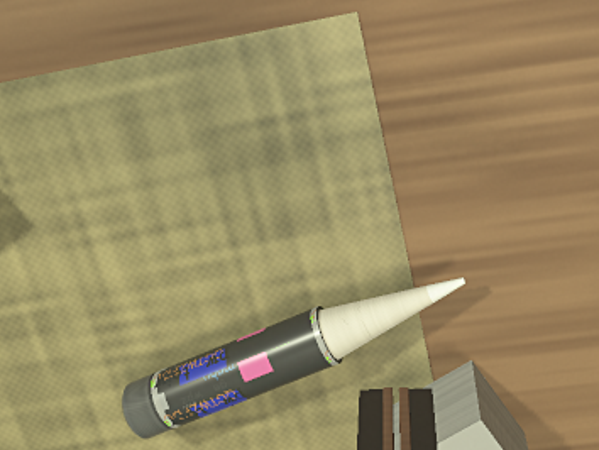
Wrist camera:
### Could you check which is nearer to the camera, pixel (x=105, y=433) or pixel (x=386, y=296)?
pixel (x=386, y=296)

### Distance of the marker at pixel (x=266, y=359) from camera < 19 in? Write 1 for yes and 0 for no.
1

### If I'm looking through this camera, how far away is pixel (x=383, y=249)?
9.3 in

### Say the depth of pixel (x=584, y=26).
8.2 in

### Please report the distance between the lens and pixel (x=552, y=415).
9.9 in

